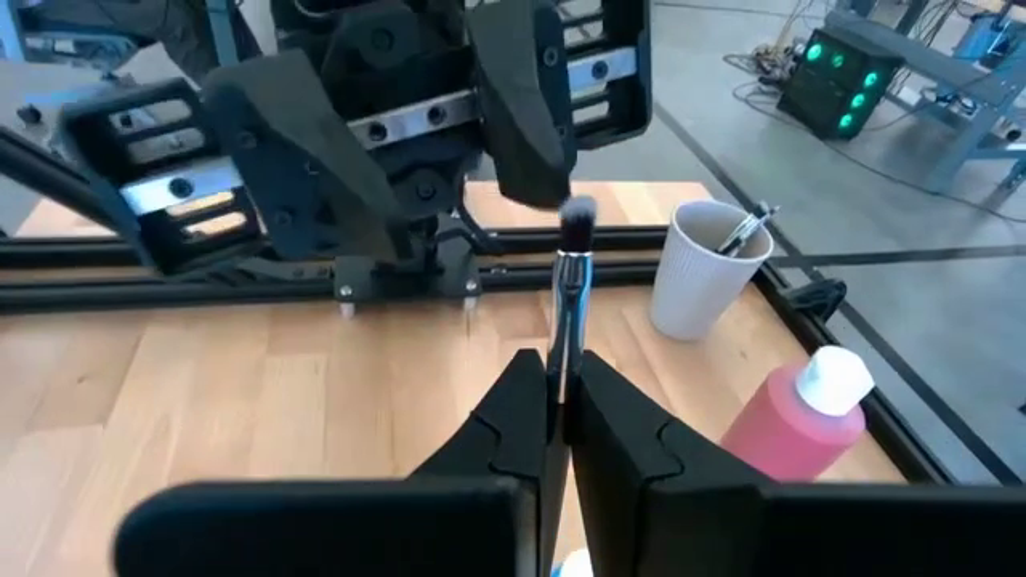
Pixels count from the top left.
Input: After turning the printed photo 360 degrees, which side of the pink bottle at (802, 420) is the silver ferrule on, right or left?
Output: Left
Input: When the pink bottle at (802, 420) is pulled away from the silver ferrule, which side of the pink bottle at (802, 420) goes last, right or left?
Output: Left
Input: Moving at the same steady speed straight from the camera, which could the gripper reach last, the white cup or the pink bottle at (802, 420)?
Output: The white cup
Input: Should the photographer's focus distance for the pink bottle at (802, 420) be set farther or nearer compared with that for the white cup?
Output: Nearer
